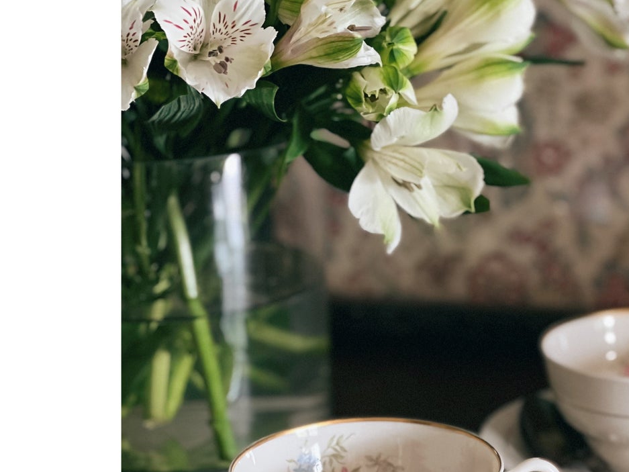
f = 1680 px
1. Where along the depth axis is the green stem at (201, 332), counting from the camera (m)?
It's 0.77 metres away.
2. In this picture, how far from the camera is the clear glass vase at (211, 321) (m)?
Depth: 0.78 metres.
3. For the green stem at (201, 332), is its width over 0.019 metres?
No
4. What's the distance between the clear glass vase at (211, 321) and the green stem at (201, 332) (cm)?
I'd say 1 centimetre.
